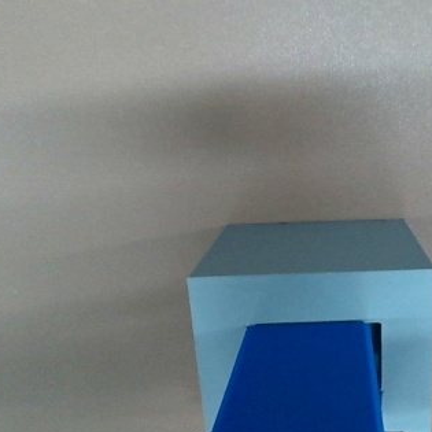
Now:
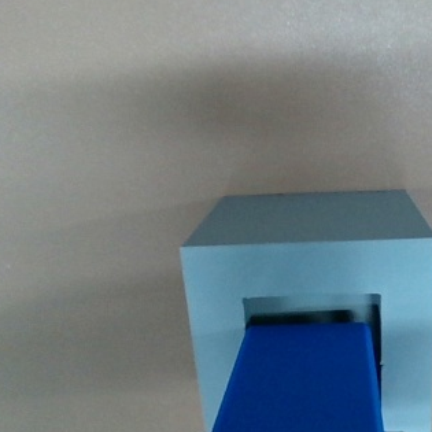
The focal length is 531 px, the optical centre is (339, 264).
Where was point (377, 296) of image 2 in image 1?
[378, 325]
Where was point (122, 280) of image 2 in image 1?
[126, 306]
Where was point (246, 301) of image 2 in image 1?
[250, 328]
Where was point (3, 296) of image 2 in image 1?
[8, 322]
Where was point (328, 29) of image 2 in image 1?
[330, 66]
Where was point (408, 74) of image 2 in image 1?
[406, 109]
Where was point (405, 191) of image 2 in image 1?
[404, 220]
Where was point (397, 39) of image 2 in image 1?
[395, 75]
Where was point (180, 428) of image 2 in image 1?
out of view
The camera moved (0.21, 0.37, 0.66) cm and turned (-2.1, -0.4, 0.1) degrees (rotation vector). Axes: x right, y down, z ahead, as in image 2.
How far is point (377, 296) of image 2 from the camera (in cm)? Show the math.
Match in image 1: (378, 325)
Lens distortion: small
Without the rotation = (378, 325) rotated by (2.1, 0.4, -0.1) degrees = (382, 305)
Parallax in y = 305 - 296 = 9 px, too small to triangulate
Depth ~ 19.8 cm
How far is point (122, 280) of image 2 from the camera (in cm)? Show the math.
Match in image 1: (126, 306)
Lens distortion: small
Without the rotation = (126, 306) rotated by (2.1, 0.4, -0.1) degrees = (131, 287)
Parallax in x = 131 - 122 = 9 px, too small to triangulate
Depth ~ 27.3 cm
